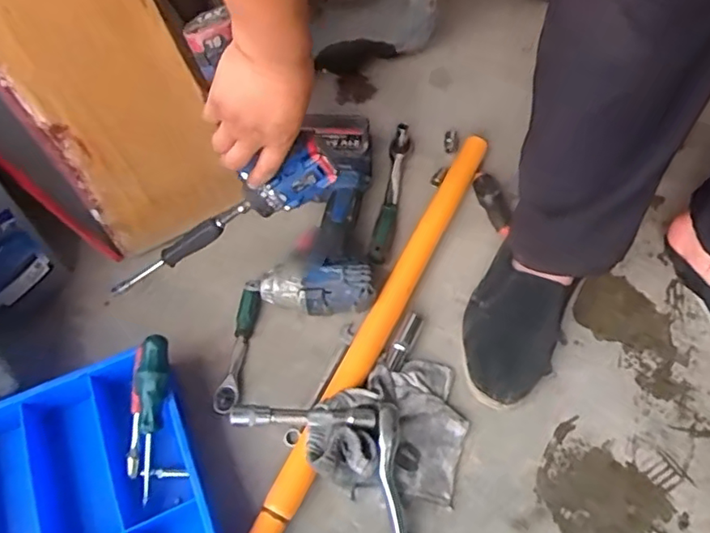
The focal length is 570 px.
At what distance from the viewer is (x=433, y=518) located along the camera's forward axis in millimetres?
580

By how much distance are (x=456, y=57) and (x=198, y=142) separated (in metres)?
0.433

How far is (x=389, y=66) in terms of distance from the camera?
88.2 cm

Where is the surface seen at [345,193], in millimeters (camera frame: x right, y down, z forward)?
(-12, -92, 721)

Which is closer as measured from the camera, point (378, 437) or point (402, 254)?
point (378, 437)

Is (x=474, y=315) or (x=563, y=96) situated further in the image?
(x=474, y=315)

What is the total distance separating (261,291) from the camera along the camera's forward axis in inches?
26.33

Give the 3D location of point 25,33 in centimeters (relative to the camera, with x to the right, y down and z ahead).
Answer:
(-30.3, -21.4, 52.9)

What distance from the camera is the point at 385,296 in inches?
26.64

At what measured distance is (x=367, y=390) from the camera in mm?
611

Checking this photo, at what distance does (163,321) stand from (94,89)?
278mm

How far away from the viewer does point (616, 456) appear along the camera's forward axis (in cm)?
61.0

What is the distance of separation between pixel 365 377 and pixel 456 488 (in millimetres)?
148

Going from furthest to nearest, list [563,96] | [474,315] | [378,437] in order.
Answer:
[474,315] > [378,437] > [563,96]

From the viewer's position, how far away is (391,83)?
0.873 metres

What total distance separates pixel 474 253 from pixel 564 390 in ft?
0.650

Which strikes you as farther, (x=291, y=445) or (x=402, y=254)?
(x=402, y=254)

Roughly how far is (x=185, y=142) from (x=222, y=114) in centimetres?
18.7

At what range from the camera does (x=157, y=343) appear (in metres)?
0.578

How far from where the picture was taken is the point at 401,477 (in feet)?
1.925

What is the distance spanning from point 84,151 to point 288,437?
0.382m

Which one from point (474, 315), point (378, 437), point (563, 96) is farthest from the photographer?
point (474, 315)

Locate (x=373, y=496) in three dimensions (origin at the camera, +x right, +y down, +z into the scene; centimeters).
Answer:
(1.9, 23.5, 58.7)
